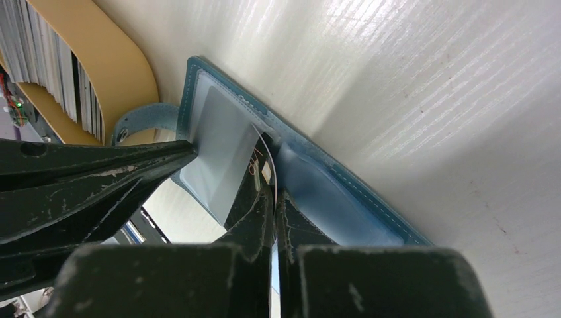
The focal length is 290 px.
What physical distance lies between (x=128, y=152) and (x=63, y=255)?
0.215 feet

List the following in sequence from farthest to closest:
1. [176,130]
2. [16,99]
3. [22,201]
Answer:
[16,99] → [176,130] → [22,201]

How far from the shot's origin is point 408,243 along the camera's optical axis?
0.392 feet

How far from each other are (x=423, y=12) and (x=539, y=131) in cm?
5.1

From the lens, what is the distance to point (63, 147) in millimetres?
138

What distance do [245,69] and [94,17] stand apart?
0.381 ft

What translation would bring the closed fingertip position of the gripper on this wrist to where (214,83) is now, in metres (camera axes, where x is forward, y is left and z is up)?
(0.003, 0.033, 0.058)

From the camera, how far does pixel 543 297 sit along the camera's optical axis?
0.102 metres

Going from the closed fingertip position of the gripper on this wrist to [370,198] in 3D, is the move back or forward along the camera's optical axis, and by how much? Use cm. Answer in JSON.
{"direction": "back", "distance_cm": 2.4}

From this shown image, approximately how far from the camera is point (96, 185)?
5.50 inches

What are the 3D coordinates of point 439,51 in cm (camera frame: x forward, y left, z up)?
(9.4, -5.3, 3.6)

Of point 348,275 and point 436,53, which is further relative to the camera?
point 436,53

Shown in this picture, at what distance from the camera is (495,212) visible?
0.101 meters

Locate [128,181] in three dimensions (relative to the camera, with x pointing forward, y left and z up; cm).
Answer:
(15.3, 8.1, -1.1)

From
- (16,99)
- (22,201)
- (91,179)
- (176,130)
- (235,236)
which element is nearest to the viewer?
(235,236)

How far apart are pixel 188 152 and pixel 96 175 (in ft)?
0.172

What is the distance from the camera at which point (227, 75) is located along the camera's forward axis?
154 millimetres

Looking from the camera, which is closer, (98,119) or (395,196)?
(395,196)

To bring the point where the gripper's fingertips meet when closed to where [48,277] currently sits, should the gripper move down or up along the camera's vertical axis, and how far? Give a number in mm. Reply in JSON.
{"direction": "down", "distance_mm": 45}

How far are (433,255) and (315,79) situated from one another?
0.102 m

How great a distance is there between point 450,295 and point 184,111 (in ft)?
0.569

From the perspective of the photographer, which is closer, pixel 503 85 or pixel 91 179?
pixel 503 85

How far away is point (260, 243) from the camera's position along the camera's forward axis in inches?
3.03

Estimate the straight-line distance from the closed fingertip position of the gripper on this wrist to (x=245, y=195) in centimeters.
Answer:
2.8

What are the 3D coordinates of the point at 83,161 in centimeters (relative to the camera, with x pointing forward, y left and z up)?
(13.9, 9.6, -0.1)

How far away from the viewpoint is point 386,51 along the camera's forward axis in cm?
10.3

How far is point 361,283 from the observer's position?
1.21 inches
